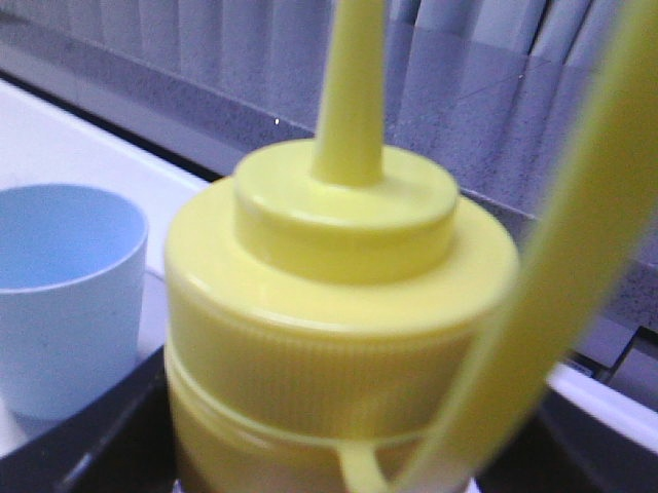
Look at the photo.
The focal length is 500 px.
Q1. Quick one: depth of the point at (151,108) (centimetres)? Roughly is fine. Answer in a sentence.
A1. It's 50 centimeters away.

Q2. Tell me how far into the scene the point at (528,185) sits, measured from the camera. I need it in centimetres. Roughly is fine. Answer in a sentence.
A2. The point at (528,185) sits about 37 centimeters away.

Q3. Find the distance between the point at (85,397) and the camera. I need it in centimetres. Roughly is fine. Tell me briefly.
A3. Roughly 21 centimeters from the viewpoint.

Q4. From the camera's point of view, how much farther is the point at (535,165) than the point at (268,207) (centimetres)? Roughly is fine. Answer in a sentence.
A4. That's about 34 centimeters.

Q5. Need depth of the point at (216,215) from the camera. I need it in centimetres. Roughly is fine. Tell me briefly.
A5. Somewhere near 9 centimeters.

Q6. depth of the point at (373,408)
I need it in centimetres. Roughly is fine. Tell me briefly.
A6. 7 centimeters.

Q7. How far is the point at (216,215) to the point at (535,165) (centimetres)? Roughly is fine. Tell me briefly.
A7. 38 centimeters or so.

